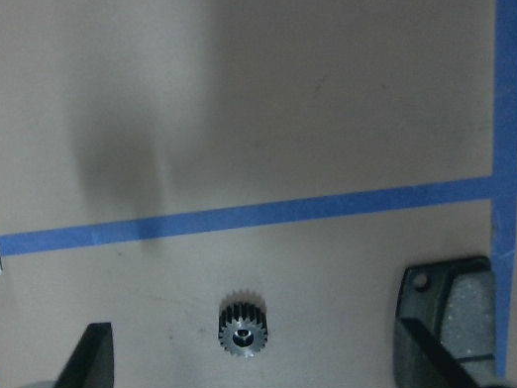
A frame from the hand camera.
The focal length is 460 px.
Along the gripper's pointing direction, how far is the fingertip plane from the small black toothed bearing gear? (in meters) 0.036
